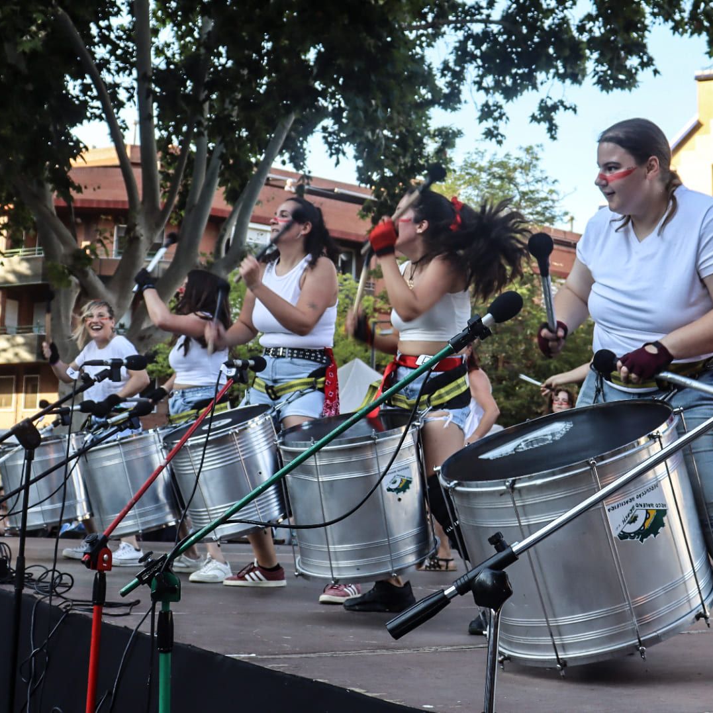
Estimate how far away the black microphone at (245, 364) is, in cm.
561.9
